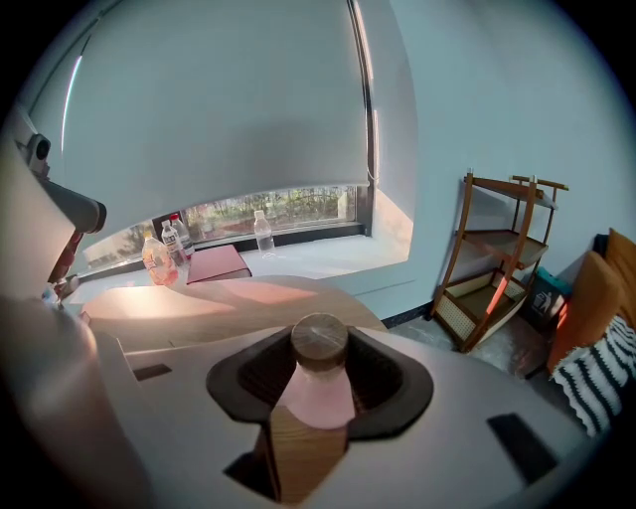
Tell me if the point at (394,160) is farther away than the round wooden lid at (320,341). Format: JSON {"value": true}
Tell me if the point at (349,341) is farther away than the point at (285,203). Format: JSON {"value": false}
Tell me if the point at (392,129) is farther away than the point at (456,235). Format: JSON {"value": false}
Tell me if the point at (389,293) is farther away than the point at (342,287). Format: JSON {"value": true}
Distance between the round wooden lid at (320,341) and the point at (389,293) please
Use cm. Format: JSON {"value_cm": 52.0}
